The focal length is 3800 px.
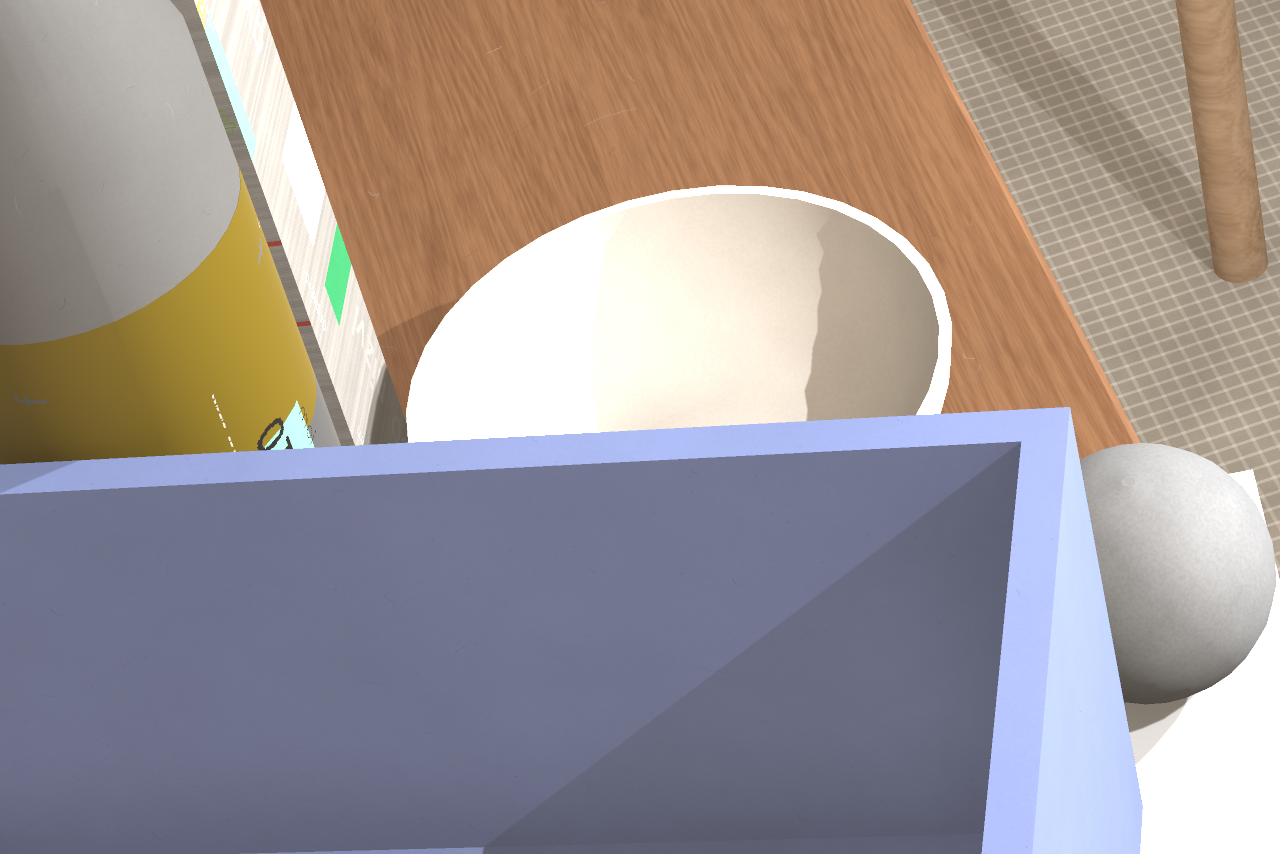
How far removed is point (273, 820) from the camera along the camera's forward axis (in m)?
0.85

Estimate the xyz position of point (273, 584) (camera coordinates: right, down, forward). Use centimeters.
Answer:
(-7.6, 3.3, 79.2)

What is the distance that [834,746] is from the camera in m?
0.80

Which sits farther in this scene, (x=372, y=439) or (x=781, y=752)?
(x=372, y=439)

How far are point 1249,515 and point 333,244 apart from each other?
0.743 feet

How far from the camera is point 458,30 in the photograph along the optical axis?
1.08 metres

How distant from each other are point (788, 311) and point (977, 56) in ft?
4.00

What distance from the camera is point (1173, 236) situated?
1.99 metres

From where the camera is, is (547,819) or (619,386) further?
(619,386)

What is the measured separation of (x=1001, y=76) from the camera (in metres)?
2.12

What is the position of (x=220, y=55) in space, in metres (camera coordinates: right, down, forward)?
(-0.091, -0.080, 0.820)

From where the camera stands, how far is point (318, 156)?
104.8 cm

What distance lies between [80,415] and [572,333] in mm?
186

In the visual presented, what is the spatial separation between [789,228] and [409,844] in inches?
7.34

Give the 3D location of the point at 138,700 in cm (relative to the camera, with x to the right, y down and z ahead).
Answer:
(-10.9, 5.9, 82.5)

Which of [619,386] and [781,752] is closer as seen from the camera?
[781,752]

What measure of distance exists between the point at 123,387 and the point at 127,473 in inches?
0.70

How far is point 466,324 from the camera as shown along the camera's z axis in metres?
0.92

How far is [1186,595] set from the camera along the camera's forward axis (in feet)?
2.62

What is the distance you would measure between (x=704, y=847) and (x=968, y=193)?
0.22 m

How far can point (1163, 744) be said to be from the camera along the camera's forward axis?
2.719 ft
